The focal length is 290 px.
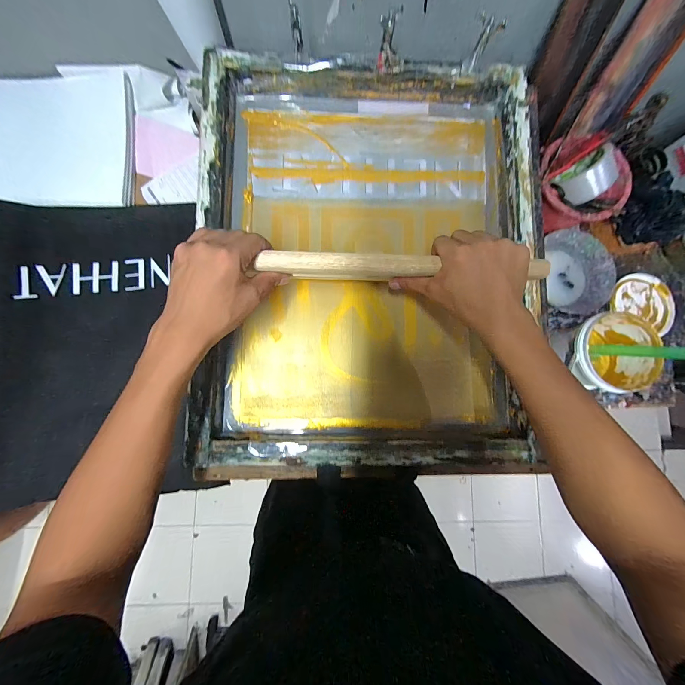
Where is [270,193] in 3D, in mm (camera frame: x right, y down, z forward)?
(-104, -216, 420)

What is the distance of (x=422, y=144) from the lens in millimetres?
438

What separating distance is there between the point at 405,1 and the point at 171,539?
5.974 ft

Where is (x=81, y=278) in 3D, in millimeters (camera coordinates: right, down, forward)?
(-491, -120, 544)

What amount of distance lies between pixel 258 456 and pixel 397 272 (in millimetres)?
269

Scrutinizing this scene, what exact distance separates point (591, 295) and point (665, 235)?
0.159 m

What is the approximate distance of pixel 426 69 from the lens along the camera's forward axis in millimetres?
404

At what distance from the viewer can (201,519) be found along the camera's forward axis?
1227 mm

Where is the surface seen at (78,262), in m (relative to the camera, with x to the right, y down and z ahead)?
(-0.493, -0.149, 0.541)

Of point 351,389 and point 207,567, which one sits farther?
point 207,567

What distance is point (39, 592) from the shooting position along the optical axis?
0.218m

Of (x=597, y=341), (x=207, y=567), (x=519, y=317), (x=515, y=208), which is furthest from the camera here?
(x=207, y=567)

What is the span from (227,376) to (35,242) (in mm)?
489

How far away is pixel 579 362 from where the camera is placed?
1.513ft

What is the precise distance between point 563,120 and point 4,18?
1.176 m

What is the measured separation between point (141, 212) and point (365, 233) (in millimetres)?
467

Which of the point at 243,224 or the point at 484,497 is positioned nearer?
the point at 243,224

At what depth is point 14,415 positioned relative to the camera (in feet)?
1.709

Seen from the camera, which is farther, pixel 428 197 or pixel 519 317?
pixel 428 197

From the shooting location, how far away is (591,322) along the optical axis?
17.98 inches

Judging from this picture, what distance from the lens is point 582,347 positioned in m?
0.453

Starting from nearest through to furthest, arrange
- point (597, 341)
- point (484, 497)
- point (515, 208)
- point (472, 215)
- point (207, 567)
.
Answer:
point (515, 208) < point (472, 215) < point (597, 341) < point (207, 567) < point (484, 497)

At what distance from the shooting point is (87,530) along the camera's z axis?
0.777ft
